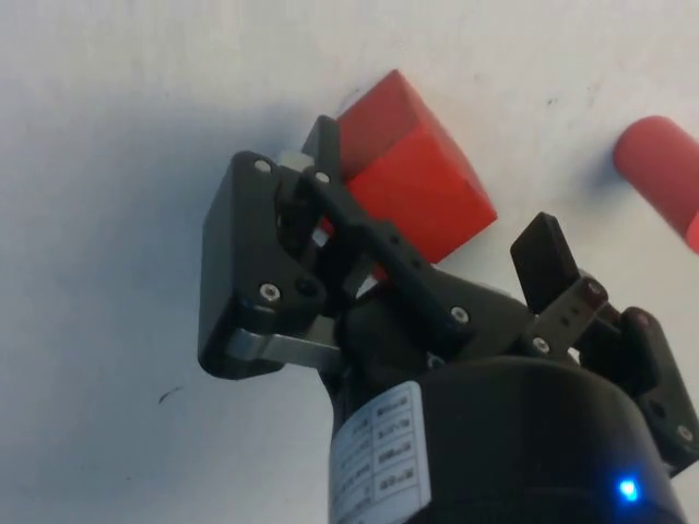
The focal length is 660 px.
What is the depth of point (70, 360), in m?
0.32
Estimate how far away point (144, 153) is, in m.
0.26
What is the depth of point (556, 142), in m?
0.28
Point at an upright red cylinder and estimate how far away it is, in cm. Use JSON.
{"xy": [661, 164], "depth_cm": 25.8}
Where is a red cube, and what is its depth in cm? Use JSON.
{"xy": [404, 143], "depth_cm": 21.5}
